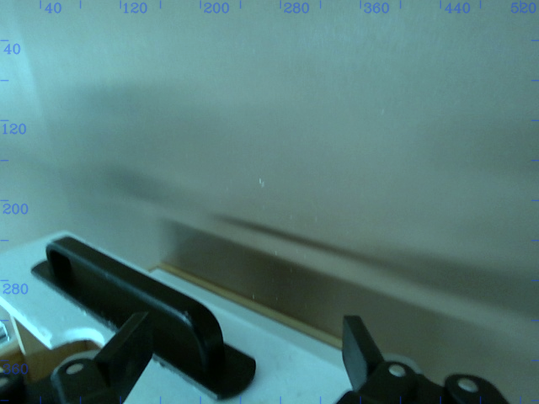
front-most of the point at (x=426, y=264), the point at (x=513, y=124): The point at (x=513, y=124)
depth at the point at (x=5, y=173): 0.649 metres
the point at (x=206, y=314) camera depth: 0.168 metres
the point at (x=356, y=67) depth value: 0.216 metres
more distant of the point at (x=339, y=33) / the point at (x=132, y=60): The point at (x=132, y=60)
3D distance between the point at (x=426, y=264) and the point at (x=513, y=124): 0.107 metres
